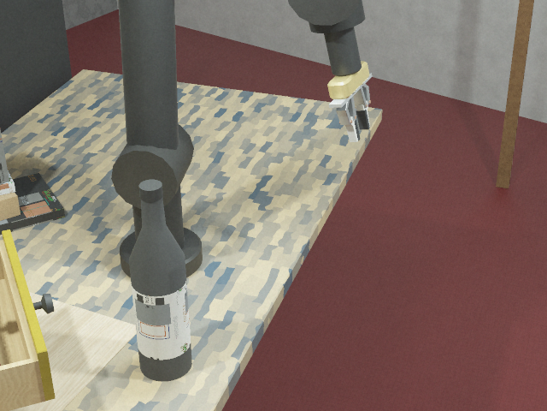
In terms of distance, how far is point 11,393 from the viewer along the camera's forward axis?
3.748ft

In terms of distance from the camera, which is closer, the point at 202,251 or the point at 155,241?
the point at 155,241

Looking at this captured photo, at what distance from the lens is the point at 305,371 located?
108.26 inches

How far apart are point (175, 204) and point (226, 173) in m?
0.36

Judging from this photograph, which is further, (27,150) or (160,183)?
(27,150)

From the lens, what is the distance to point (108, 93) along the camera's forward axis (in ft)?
7.29

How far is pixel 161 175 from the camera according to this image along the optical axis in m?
1.47

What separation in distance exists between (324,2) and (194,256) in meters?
0.50

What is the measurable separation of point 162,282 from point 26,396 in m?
0.23

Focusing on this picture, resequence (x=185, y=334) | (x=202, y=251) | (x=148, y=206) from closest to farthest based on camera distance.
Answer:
(x=148, y=206), (x=185, y=334), (x=202, y=251)

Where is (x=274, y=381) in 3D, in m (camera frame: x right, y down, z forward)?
(0.004, 0.498, 2.714)

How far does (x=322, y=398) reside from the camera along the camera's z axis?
2651mm

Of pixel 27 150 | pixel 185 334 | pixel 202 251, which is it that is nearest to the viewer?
pixel 185 334

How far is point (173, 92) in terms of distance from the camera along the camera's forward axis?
1.45 metres

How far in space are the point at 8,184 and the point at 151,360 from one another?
1.727 ft

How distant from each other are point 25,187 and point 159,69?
1.740 feet

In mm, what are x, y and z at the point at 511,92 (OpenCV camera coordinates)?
(854, -403, 3434)

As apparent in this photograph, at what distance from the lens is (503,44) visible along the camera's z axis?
160.27 inches

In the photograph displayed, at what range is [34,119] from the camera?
2108mm

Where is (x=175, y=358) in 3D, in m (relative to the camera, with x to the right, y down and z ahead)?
(-0.138, 0.215, 1.352)

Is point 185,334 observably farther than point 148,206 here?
Yes

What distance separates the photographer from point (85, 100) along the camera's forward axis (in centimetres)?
219.0

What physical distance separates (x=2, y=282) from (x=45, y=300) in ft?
0.49
